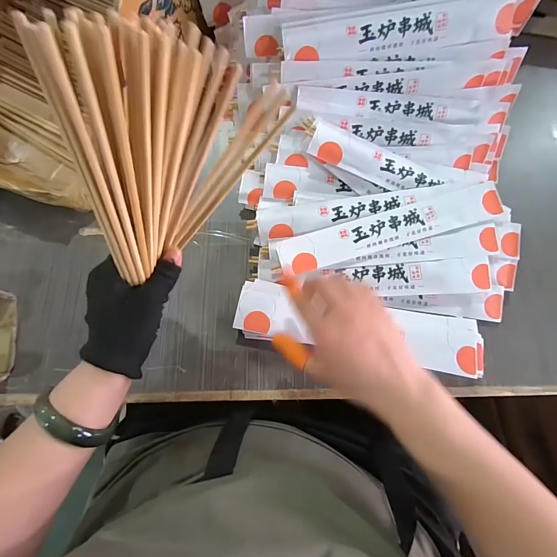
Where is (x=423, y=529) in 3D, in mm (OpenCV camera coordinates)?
(156, 269, 374)

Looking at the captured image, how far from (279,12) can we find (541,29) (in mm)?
489

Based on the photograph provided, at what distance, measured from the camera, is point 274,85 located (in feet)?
1.300

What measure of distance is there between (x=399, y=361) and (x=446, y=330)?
13.8 cm

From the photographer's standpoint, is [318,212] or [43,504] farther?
[318,212]

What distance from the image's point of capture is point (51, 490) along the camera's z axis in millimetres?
266

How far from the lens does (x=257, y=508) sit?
0.900ft

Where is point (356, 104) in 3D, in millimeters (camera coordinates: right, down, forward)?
(102, -229, 406)

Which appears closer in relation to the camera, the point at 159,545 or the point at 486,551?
the point at 159,545

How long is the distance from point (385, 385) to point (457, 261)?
0.208 m

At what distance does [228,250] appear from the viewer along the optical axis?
422 millimetres

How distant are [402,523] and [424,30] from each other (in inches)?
21.35

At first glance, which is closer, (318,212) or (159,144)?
(159,144)

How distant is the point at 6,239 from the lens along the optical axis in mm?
409

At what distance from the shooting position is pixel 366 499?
33.7cm

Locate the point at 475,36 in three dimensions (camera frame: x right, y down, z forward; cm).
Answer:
(24.3, -30.0, 37.9)

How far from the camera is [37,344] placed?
1.257 ft

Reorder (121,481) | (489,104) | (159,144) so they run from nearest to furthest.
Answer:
(159,144) → (121,481) → (489,104)

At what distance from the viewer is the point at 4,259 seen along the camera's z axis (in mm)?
405

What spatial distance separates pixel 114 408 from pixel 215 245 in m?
0.212

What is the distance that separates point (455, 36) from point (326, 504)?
526mm

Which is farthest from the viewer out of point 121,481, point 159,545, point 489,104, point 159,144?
point 489,104

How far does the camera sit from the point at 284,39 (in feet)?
1.212
